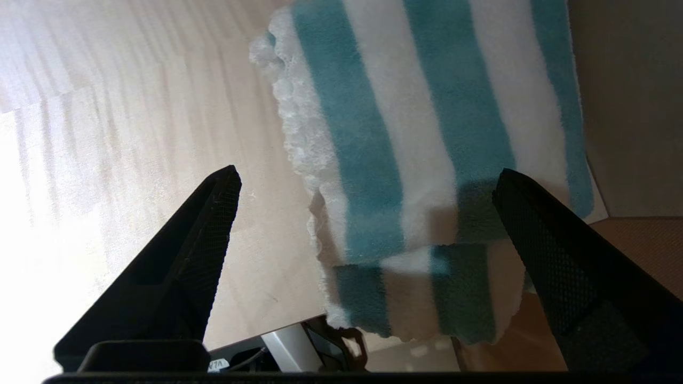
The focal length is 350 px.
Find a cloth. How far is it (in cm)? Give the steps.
Location: (427, 134)
Edge pixels: (305, 185), (583, 142)
Size in the image = √((583 - 305)² + (185 - 142)²) = 281 px
True size ≈ 14.9 cm
Distance from the camera = focal length · true size / size in the image = 350 · 14.9 / 281 = 18.6 cm
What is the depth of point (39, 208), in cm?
23.5
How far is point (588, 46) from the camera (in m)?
0.202
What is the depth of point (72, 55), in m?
0.244
